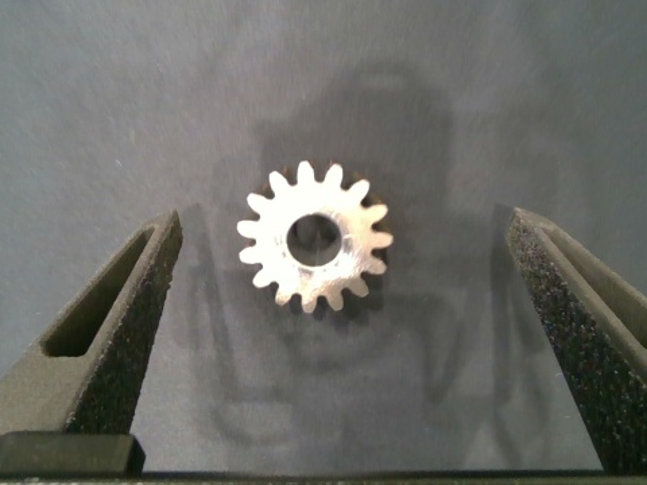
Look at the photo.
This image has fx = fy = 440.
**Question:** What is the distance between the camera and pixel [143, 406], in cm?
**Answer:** 15.9 cm

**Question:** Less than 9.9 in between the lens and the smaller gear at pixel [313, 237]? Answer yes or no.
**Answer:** Yes

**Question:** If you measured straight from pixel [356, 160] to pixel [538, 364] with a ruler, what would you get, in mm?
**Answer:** 95 mm

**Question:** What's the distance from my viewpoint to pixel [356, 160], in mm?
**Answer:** 139 mm

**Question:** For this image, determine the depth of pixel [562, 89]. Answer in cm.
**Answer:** 13.4 cm

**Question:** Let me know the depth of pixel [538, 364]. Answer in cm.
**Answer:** 15.5 cm

